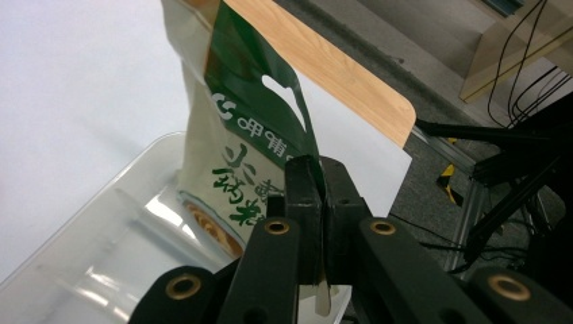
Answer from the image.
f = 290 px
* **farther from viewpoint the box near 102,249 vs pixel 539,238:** Pixel 539,238
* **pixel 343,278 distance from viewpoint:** 80 millimetres
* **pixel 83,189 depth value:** 215 millimetres
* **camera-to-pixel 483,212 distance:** 1131 millimetres
